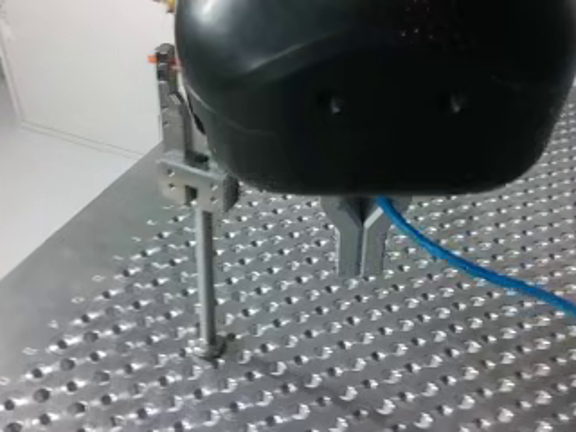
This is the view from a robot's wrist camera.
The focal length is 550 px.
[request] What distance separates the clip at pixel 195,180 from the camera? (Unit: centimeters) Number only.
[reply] 22.7
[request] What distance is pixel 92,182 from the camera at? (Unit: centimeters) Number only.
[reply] 153.2
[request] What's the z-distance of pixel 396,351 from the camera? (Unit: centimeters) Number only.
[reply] 31.6
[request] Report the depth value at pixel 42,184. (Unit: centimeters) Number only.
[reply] 150.6
